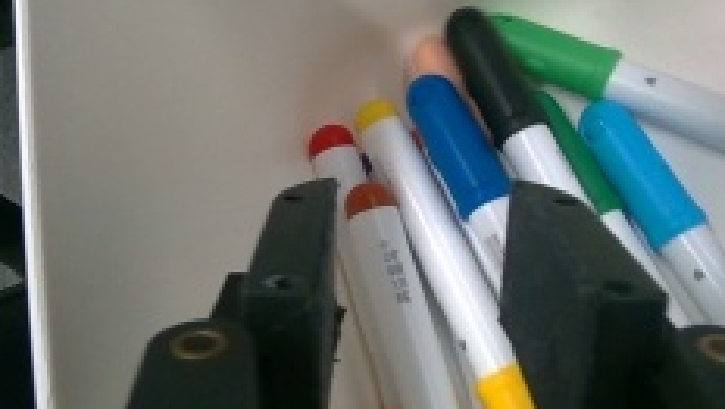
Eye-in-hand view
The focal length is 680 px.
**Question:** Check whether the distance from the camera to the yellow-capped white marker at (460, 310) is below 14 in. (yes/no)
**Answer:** yes

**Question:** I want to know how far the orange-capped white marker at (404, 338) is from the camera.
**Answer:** Estimated at 7.6 in.

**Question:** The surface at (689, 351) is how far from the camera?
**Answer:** Depth: 2.6 in.

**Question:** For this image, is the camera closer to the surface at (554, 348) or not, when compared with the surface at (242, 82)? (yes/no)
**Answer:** yes

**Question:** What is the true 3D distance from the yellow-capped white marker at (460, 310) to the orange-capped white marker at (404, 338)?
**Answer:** 0.7 in

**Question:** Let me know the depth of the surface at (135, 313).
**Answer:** Estimated at 3.8 in.

